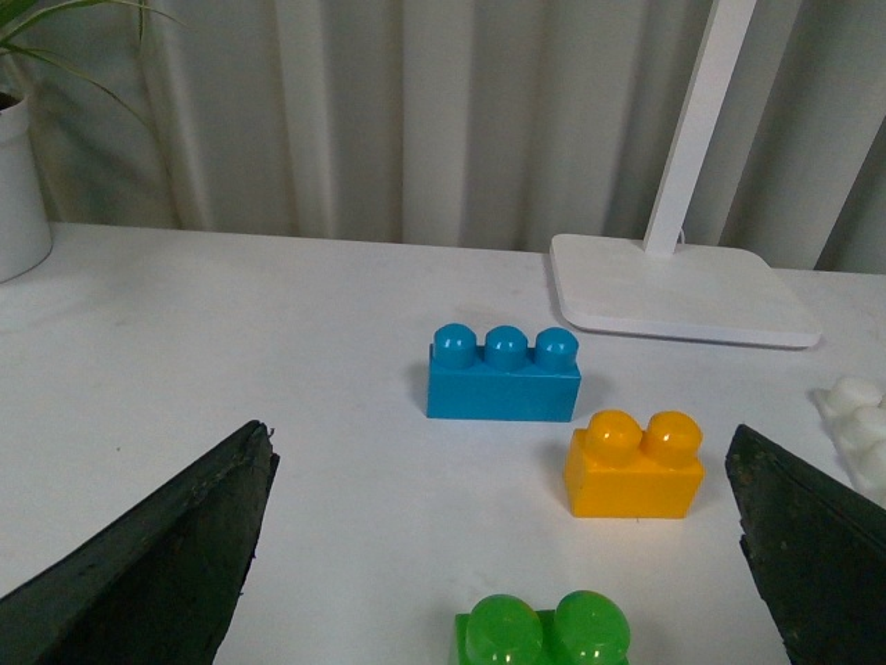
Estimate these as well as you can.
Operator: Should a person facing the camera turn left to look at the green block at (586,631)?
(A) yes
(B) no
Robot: A
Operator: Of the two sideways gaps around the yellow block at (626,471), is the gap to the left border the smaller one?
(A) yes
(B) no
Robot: B
